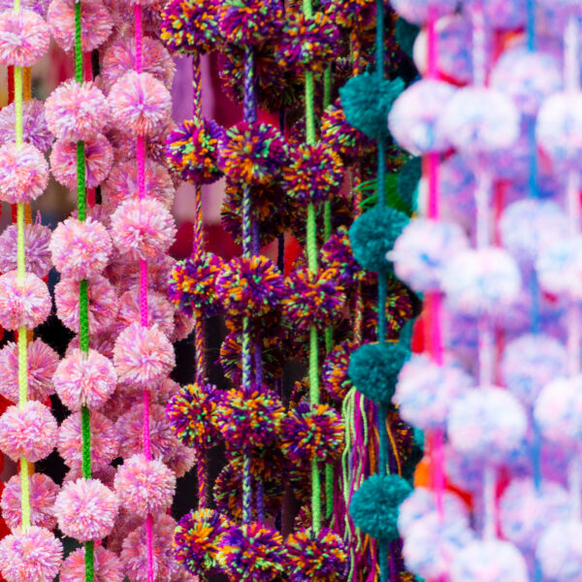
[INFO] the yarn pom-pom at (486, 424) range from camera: 83.4 cm.
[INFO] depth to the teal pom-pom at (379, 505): 94.8 cm.
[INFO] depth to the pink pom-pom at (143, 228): 108.5 cm.
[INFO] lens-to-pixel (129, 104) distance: 107.9 cm.
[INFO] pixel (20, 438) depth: 109.7 cm.
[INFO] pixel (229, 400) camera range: 101.7 cm.
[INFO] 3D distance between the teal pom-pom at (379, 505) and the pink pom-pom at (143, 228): 30.8 cm.
